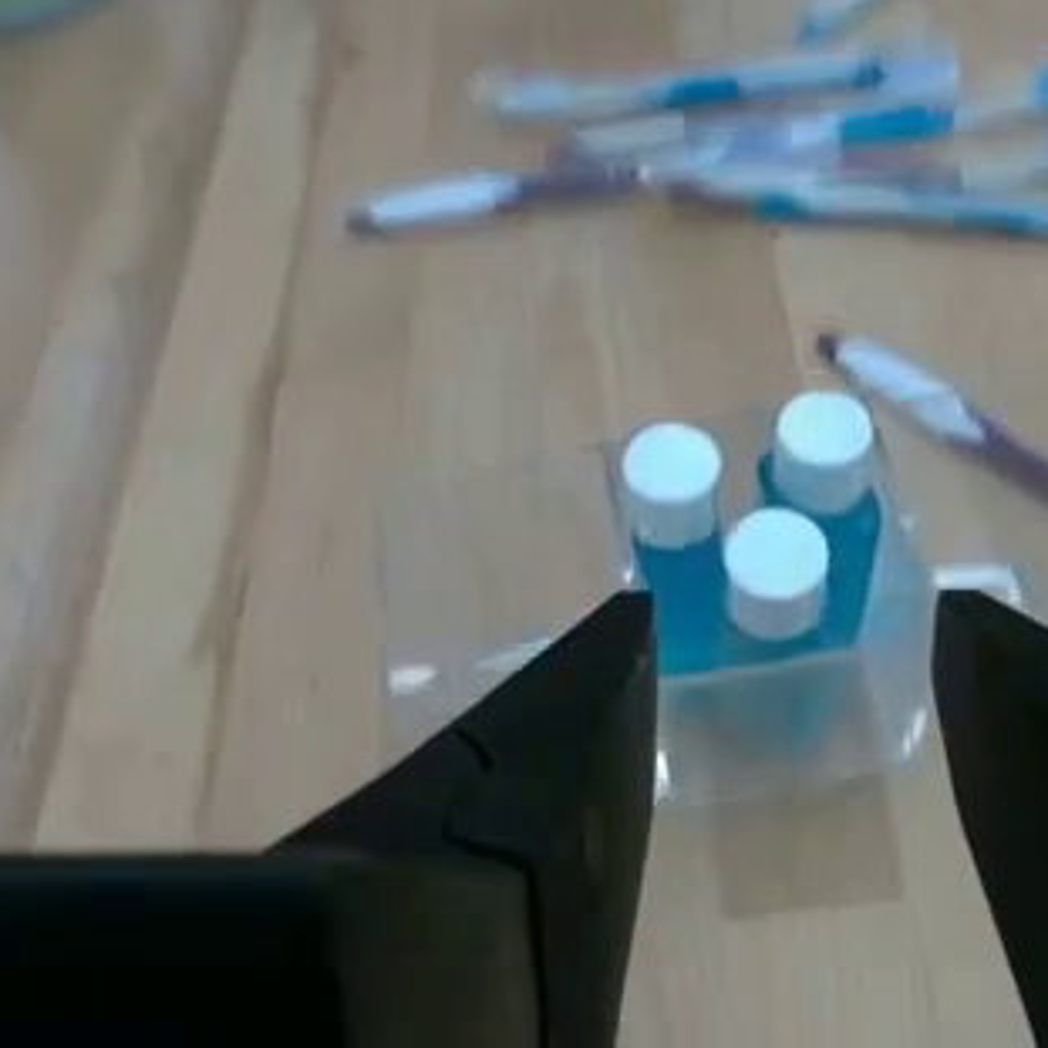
Query: If the purple-and-white toothbrush seen at [874, 368] marks the destination, how far should the white cap seen at [776, 544] travel left/right, up/down and forward/back as the camera sees it?
(a) 46 mm to the right, then 48 mm up, then 147 mm forward
(b) 46 mm to the left, then 48 mm down, then 147 mm forward
(c) 46 mm to the left, then 48 mm up, then 147 mm forward
(d) 46 mm to the right, then 48 mm down, then 147 mm forward
Result: (a)
Query: Is the width of the white cap seen at [776, 544] over 40 mm?
(a) Yes
(b) No
Result: (b)
